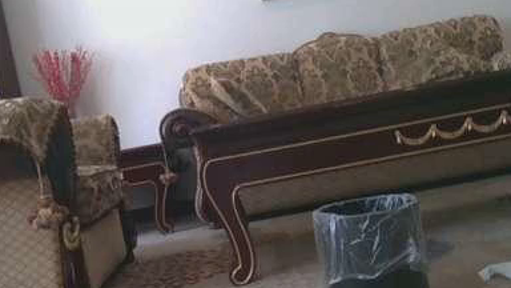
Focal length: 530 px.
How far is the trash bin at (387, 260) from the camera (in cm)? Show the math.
True size ≈ 20.2 cm
Edge pixels: (325, 271), (424, 255)
Apparent size = √((424 - 325)² + (271 - 255)²) = 100 px
Depth = focal length × true size / apparent size = 530 × 20.2 / 100 = 107.1 cm
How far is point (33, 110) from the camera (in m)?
1.340
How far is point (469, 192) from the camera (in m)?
2.492
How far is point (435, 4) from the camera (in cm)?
357.7
